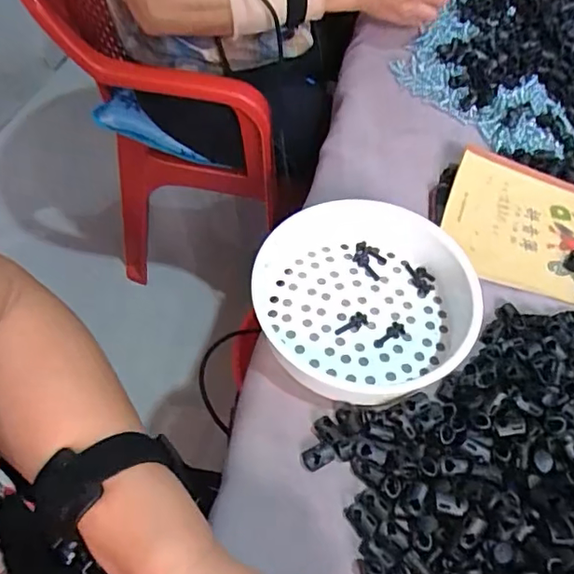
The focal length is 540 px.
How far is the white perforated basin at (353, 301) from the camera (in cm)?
41.8
